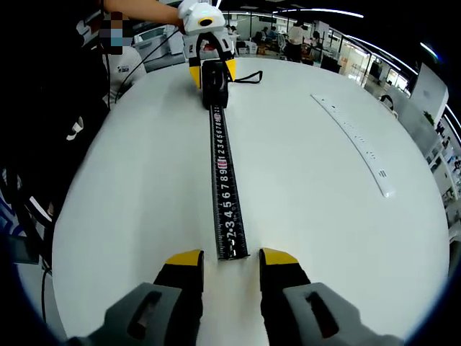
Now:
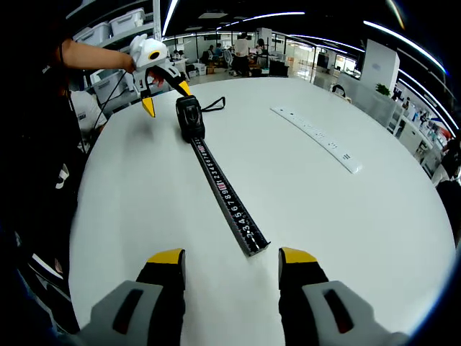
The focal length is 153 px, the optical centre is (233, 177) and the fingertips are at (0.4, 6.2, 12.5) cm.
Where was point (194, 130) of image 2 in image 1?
[215, 97]
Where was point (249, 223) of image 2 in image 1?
[236, 220]
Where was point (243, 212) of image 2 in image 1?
[235, 203]
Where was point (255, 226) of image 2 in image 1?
[241, 226]
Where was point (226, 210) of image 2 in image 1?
[215, 195]
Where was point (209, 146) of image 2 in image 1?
[229, 118]
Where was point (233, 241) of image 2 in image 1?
[211, 234]
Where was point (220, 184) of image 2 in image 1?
[221, 161]
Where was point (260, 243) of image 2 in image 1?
[238, 250]
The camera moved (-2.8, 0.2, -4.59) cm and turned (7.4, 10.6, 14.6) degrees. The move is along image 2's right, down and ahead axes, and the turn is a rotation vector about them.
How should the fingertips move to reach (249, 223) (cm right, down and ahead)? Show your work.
Same point in image 1: (236, 220)
Lens distortion: small
Corrected for the turn = (236, 220) rotated by (-7.4, -10.6, -14.6) degrees = (221, 244)
Parallax in x = 221 - 249 = -28 px
Pixels from centre = 221 - 233 = -12 px
Depth = (focal length * move right - pixels from centre * move ahead) / parallax = (153 * (-2.8) - (-12) * (-4.59)) / (-28) = (-428.4 - 55.08) / (-28) = -483.48 / (-28) = 17.3 cm
Right of the camera ≈ 1.9 cm
Down from the camera ≈ 5.4 cm
Offset = (right, down, depth) - fingertips = (1.9, 5.4, 17.3) - (0.4, 6.2, 12.5) = (1.5, -0.8, 4.8) cm
If I closed now, would that point be between the fingertips? no
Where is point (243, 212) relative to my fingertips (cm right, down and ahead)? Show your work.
Same point in image 1: (235, 203)
Lens distortion: small
Corrected for the turn = (235, 203) rotated by (-7.4, -10.6, -14.6) degrees = (216, 226)
Parallax in x = 216 - 243 = -27 px
Pixels from centre = 216 - 233 = -17 px
Depth = (focal length * move right - pixels from centre * move ahead) / parallax = (153 * (-2.8) - (-17) * (-4.59)) / (-27) = (-428.4 - 78.03) / (-27) = -506.43 / (-27) = 18.8 cm
Right of the camera = (x - centre x) * depth / focal length = (243 - 233) * 18.8 / 153 = 1.2 cm
Down from the camera = (y - centre y) * depth / focal length = (212 - 177) * 18.8 / 153 = 4.3 cm
Offset = (right, down, depth) - fingertips = (1.2, 4.3, 18.8) - (0.4, 6.2, 12.5) = (0.8, -1.9, 6.3) cm
If I closed now, would that point be between the fingertips? no
